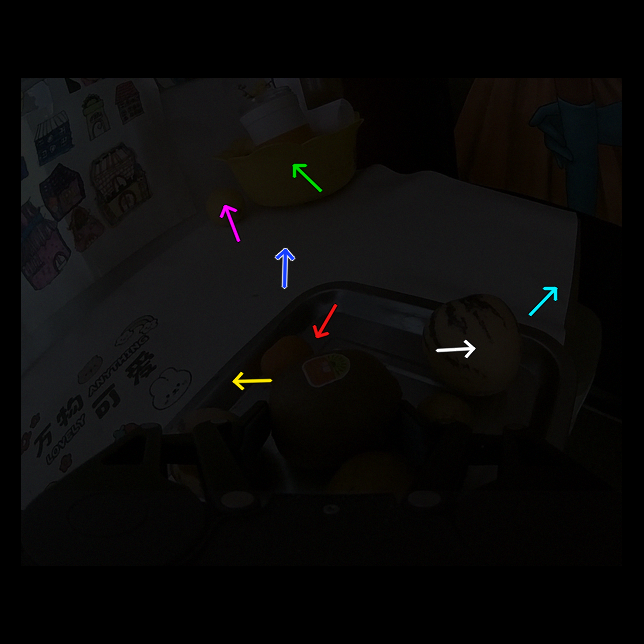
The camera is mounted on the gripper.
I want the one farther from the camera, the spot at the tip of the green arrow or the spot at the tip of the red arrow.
The spot at the tip of the green arrow sits farther back.
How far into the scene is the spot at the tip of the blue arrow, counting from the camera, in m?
0.34 m from the camera.
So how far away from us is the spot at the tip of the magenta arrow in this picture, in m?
0.40 m or so.
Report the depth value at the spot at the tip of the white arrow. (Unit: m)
The camera is 0.14 m from the spot at the tip of the white arrow.
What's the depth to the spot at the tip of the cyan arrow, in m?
Roughly 0.21 m.
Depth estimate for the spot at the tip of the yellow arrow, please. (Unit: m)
0.21 m.
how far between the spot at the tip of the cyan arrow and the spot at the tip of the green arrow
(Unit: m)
Best guess: 0.31 m.
